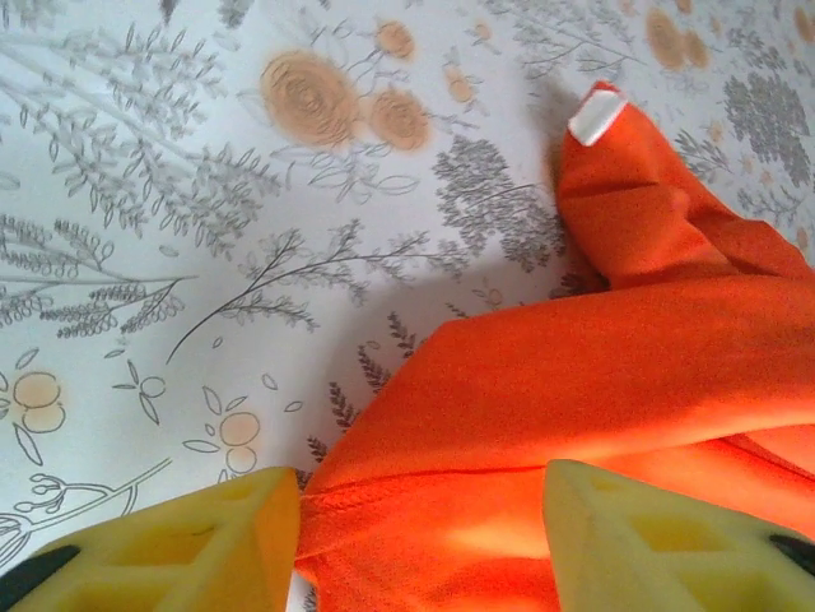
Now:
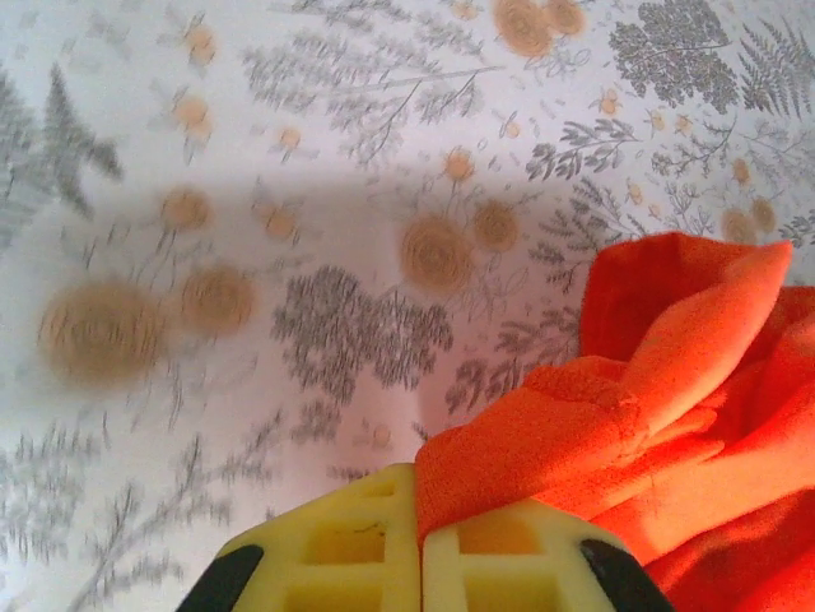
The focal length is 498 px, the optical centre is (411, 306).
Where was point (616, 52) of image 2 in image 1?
[727, 98]
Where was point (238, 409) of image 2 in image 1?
[393, 216]
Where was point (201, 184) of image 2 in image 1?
[412, 29]
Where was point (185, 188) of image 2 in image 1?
[399, 25]
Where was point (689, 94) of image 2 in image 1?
[774, 158]
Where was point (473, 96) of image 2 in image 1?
[619, 73]
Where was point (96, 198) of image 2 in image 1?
out of view
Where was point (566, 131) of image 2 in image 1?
[680, 136]
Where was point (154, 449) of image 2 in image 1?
[321, 212]
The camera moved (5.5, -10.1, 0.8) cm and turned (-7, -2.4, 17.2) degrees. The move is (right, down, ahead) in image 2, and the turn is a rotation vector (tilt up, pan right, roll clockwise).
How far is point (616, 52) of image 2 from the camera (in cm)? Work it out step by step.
Match in image 1: (727, 98)
Lens distortion: small
With the camera's turn undone = (727, 98) rotated by (7, 2.4, -17.2) degrees = (688, -83)
Disparity in y = -83 - 52 = -135 px
Pixels from centre = -83 - 306 = -389 px
Depth = (focal length · move down - pixels from centre · move ahead) / disparity = (498 · (-10.1) - (-389) · 0.8) / (-135) = (-5029.8 - (-311.2)) / (-135) = -4718.6 / (-135) = 35.0 cm
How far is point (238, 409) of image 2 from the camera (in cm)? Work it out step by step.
Match in image 1: (393, 216)
Lens distortion: small
With the camera's turn undone = (393, 216) rotated by (7, 2.4, -17.2) degrees = (378, 159)
Disparity in y = 159 - 409 = -250 px
Pixels from centre = 159 - 306 = -147 px
Depth = (focal length · move down - pixels from centre · move ahead) / disparity = (498 · (-10.1) - (-147) · 0.8) / (-250) = (-5029.8 - (-117.6)) / (-250) = -4912.2 / (-250) = 19.6 cm
